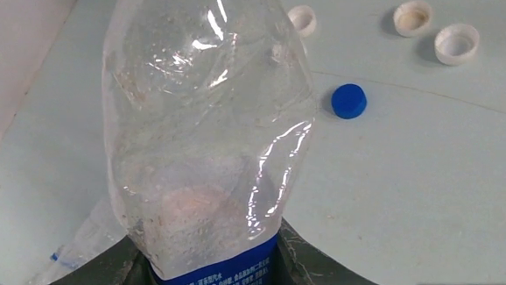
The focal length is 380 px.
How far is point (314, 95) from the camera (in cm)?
36.2
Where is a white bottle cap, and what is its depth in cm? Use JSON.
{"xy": [456, 39], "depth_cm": 31.4}
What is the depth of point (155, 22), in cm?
8.8
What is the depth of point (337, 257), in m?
0.31
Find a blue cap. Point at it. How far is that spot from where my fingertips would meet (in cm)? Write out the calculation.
Where the fingertips would meet: pixel (216, 216), depth ~ 14.9 cm
Blue cap: pixel (347, 96), depth ~ 33.7 cm
Forward = object depth - fingertip depth = 33.7 - 14.9 = 18.8 cm
Right of the fingertips ~ 11.5 cm
Down from the fingertips ~ -8.5 cm
Straight-line distance = sqrt(forward**2 + right**2 + down**2) = sqrt(18.8**2 + 11.5**2 + (-8.5)**2) = 23.6 cm
